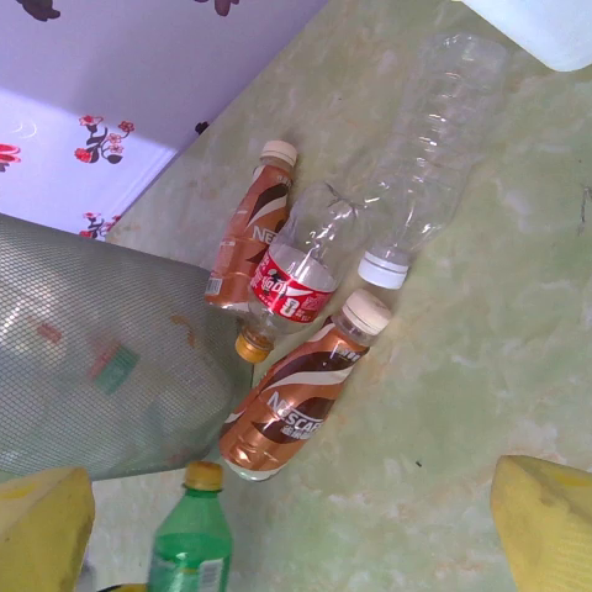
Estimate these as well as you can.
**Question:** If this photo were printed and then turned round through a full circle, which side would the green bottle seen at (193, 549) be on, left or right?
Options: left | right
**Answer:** left

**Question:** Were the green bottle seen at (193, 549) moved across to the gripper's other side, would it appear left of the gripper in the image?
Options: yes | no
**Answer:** no

